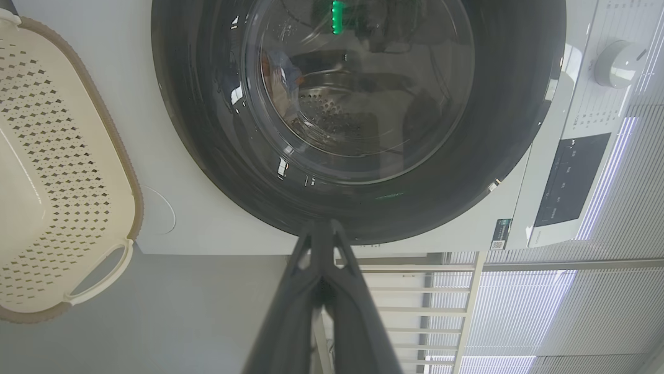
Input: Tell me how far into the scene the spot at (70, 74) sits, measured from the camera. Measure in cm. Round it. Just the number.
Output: 36
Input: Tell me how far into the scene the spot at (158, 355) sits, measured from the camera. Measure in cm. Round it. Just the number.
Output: 66
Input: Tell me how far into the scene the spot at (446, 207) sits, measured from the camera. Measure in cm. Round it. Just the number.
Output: 44
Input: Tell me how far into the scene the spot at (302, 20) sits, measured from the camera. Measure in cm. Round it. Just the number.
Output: 38
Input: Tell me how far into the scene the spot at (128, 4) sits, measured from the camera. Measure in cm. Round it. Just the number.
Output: 37
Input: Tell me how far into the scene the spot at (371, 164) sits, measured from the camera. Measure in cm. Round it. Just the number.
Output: 45
